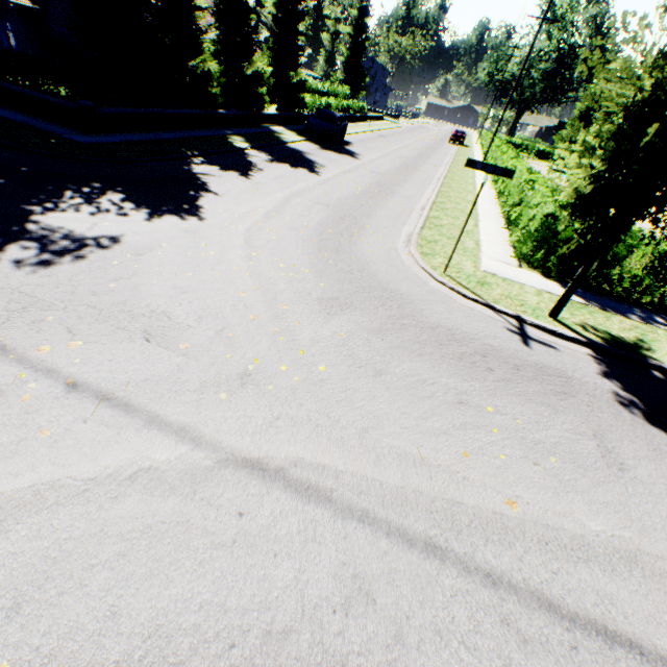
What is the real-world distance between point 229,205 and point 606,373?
9.53 metres

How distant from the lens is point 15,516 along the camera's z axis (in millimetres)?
2678

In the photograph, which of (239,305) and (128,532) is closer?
(128,532)

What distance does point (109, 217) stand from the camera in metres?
7.21

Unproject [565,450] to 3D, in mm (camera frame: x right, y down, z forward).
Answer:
(3099, 1567, 4457)

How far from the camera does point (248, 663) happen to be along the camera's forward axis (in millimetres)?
2283

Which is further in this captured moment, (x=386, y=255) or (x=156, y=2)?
(x=156, y=2)

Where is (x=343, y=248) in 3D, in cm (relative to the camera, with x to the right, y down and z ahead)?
(25, -214, 841)

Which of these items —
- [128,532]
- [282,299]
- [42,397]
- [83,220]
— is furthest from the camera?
[83,220]

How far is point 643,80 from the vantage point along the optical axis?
5.02 metres

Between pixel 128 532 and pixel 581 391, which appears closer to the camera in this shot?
pixel 128 532

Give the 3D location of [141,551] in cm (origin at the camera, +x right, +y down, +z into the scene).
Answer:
(-153, 174, 266)

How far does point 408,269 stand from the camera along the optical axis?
8.18 metres

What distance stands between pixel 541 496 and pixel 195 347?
4.66 meters

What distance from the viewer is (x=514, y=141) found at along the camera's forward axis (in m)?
53.0

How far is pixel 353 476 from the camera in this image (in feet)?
11.6

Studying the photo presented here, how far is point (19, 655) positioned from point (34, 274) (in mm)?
5008

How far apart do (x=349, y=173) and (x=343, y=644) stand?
16770 mm

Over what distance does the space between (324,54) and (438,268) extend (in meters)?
88.4

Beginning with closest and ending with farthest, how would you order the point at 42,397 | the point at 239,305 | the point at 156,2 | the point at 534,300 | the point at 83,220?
the point at 42,397, the point at 239,305, the point at 83,220, the point at 534,300, the point at 156,2

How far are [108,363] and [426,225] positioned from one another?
10073 millimetres

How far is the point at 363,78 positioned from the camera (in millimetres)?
61031

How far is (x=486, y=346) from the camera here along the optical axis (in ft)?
20.0
